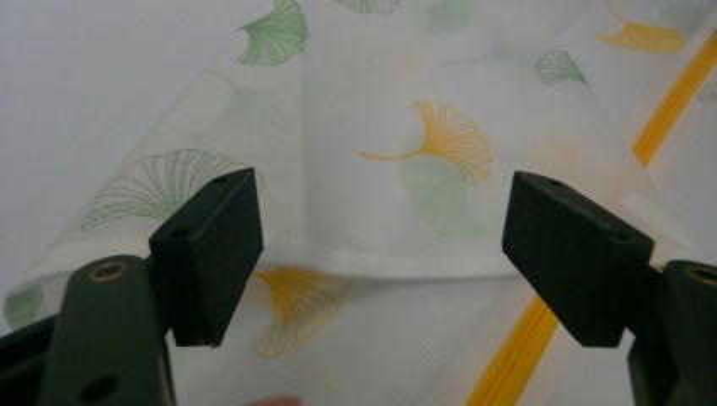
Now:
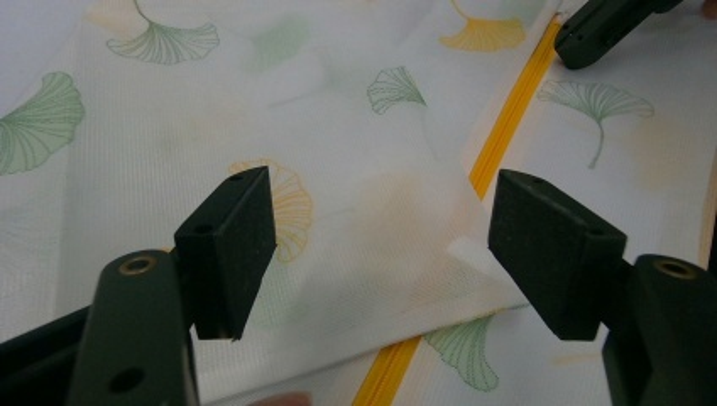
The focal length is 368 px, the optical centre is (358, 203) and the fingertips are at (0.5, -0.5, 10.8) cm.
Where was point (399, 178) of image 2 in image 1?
[568, 139]
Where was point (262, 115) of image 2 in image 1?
[439, 69]
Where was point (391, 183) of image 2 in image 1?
[560, 142]
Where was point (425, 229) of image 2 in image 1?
[595, 182]
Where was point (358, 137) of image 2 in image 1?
[528, 100]
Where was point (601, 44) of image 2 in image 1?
out of view
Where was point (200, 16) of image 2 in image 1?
out of view
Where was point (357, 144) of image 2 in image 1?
[528, 106]
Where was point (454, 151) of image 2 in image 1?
[617, 126]
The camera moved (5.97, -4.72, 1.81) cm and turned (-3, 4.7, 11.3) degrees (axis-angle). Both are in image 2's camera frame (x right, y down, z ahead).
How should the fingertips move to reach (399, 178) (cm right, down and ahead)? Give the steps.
In image 1: (568, 139)
Lens distortion: small
With the camera's turn undone = (568, 139) rotated by (3, -4.7, -11.3) degrees = (515, 86)
Shift in x = 515 - 399 = 116 px
Pixels from centre = 515 - 358 = 157 px
Depth = (focal length * move right - pixels from centre * move ahead) / shift = (368 * 5.97 - 157 * 1.81) / 116 = (2196.96 - 284.17) / 116 = 1912.79 / 116 = 16.5 cm
Right of the camera = (x - centre x) * depth / focal length = (399 - 358) * 16.5 / 368 = 1.8 cm
Down from the camera = (y - centre y) * depth / focal length = (178 - 203) * 16.5 / 368 = -1.1 cm
Offset = (right, down, depth) - fingertips = (1.8, -1.1, 16.5) - (0.5, -0.5, 10.8) = (1.3, -0.6, 5.7) cm
Between the fingers? no
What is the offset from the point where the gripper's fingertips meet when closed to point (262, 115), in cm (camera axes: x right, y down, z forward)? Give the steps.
In image 1: (439, 69)
Lens distortion: small
With the camera's turn undone = (439, 69) rotated by (3, -4.7, -11.3) degrees = (380, 38)
Shift in x = 380 - 262 = 118 px
Pixels from centre = 380 - 358 = 22 px
Depth = (focal length * move right - pixels from centre * move ahead) / shift = (368 * 5.97 - 22 * 1.81) / 118 = (2196.96 - 39.82) / 118 = 2157.14 / 118 = 18.3 cm
Right of the camera = (x - centre x) * depth / focal length = (262 - 358) * 18.3 / 368 = -4.8 cm
Down from the camera = (y - centre y) * depth / focal length = (115 - 203) * 18.3 / 368 = -4.4 cm
Offset = (right, down, depth) - fingertips = (-4.8, -4.4, 18.3) - (0.5, -0.5, 10.8) = (-5.3, -3.9, 7.5) cm
Between the fingers? no
